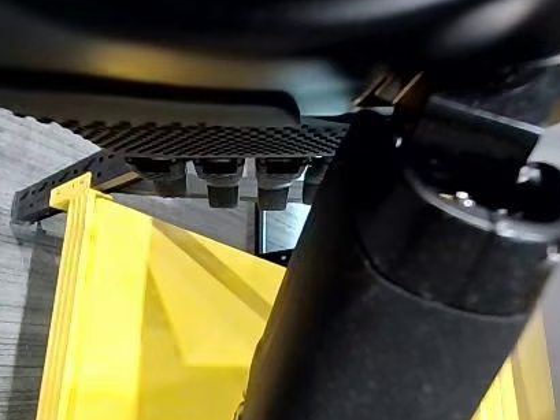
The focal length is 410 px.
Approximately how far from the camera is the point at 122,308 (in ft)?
1.51

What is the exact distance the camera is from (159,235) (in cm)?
51.1

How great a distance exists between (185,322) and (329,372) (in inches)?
19.29

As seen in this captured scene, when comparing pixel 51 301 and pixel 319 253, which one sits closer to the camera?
pixel 319 253

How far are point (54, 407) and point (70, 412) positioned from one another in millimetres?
17

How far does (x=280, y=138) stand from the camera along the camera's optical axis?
0.09m

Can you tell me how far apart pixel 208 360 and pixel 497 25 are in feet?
1.82

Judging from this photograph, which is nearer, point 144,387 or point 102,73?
point 102,73

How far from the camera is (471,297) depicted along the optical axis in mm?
58

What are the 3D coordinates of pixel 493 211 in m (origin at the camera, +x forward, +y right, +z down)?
(0.058, 0.029, 0.000)

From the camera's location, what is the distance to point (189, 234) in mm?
548

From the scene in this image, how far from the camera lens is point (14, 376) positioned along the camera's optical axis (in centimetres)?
53.8

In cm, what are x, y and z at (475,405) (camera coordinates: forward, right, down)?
(6.6, 3.1, 3.1)

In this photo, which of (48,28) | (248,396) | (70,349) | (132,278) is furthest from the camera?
(132,278)

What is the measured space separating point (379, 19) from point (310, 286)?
39mm

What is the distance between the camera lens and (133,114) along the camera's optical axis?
0.07 metres

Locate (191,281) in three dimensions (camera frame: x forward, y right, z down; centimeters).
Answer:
(54.0, -11.8, 9.5)

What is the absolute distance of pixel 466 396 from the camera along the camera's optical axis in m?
0.07

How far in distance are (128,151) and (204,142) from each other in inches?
0.85

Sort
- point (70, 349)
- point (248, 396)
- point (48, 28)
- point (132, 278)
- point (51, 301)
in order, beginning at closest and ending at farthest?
point (48, 28), point (248, 396), point (70, 349), point (132, 278), point (51, 301)

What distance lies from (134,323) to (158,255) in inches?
3.40

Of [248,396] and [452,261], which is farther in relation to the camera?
[248,396]

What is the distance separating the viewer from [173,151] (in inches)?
3.79
